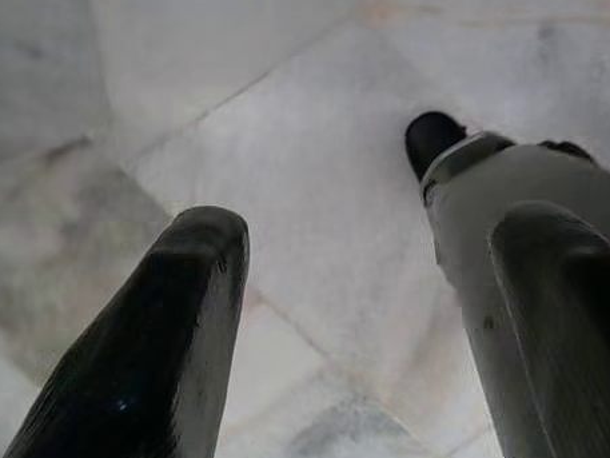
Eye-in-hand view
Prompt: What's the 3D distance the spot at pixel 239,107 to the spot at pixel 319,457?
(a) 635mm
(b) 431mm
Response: b

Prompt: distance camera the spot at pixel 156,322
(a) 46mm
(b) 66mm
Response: b

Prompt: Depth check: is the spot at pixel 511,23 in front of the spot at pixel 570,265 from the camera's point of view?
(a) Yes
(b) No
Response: b

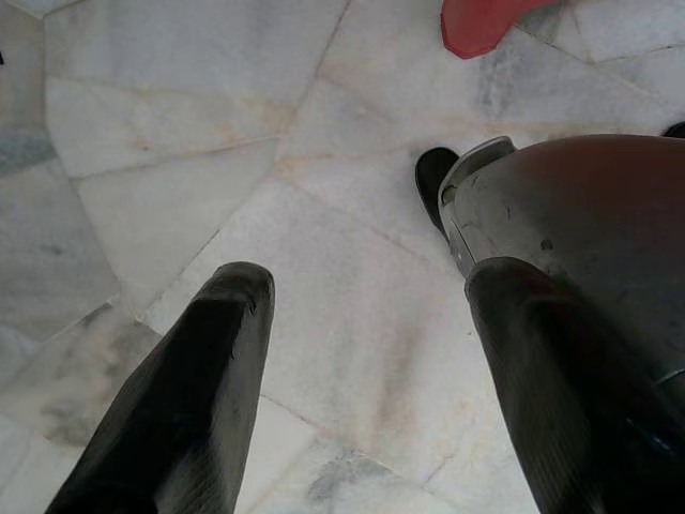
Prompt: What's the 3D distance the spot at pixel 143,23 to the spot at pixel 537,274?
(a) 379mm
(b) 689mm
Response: b

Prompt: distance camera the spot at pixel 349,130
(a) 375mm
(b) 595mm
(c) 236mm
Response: b

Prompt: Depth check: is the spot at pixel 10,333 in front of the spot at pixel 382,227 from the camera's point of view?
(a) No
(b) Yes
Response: a

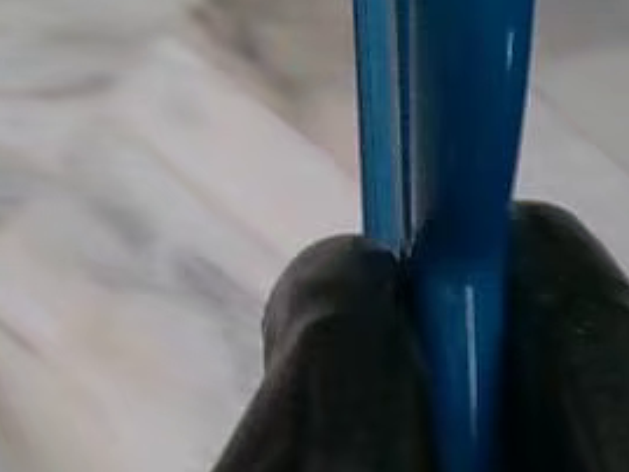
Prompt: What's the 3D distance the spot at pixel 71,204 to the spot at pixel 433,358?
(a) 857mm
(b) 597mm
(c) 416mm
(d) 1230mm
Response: a

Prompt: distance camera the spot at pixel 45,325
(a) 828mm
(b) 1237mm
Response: a

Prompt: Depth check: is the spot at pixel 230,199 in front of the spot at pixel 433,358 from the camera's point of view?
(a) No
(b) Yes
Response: a

